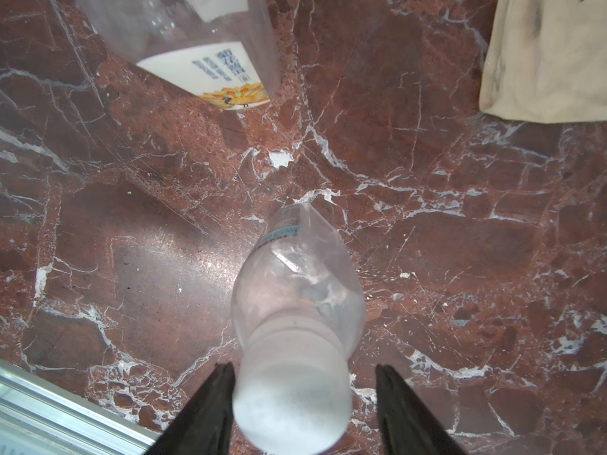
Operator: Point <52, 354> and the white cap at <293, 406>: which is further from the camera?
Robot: Point <52, 354>.
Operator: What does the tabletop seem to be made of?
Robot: Polished stone, such as marble
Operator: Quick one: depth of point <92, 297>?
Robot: Around 0.262 metres.
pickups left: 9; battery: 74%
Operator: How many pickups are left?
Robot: 9 pickups
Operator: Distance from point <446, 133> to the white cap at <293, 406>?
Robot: Around 0.225 metres.
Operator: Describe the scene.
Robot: A gripper is over a clear bottle with a white top on a reddish-brown, white-veined surface. Another clear container with a white and yellow label is near the top left, and a beige cloth-like item is at the top right. A pale, metallic-looking edge shows in the bottom left corner.
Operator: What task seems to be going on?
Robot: The gripper seems to be about to grasp the bottle by its white top.
